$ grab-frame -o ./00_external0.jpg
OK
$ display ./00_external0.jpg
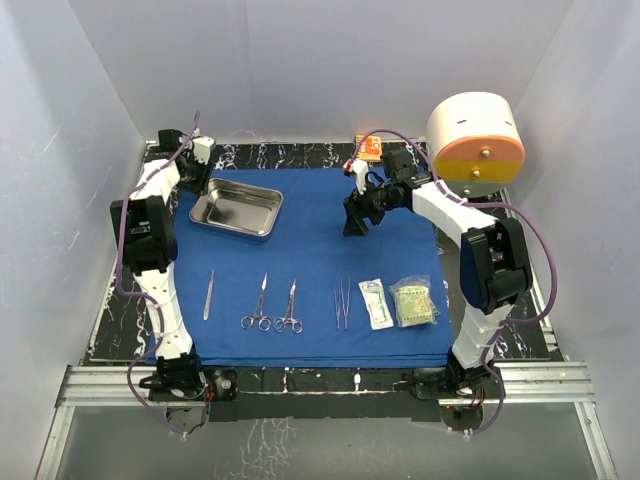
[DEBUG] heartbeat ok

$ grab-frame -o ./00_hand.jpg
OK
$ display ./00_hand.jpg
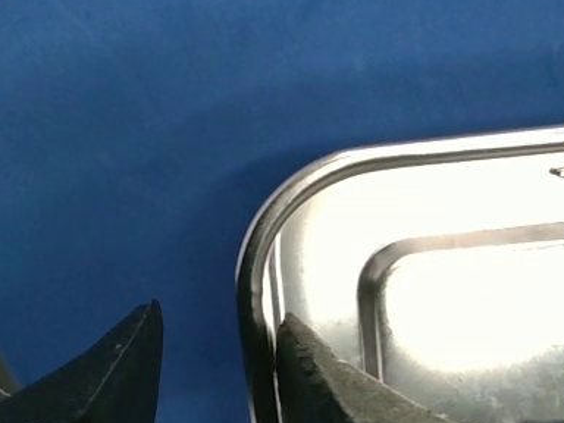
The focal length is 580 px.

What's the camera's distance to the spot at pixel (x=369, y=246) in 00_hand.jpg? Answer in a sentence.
The range from the camera to the spot at pixel (x=369, y=246) in 00_hand.jpg is 0.162 m.
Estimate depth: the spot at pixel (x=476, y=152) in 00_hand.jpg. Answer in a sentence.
The spot at pixel (x=476, y=152) in 00_hand.jpg appears at a camera distance of 0.157 m.
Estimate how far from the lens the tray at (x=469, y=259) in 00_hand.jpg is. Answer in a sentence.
Looking through the camera, the tray at (x=469, y=259) in 00_hand.jpg is about 0.162 m away.
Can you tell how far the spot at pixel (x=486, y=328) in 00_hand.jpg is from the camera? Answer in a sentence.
The camera sees the spot at pixel (x=486, y=328) in 00_hand.jpg at a depth of 0.166 m.
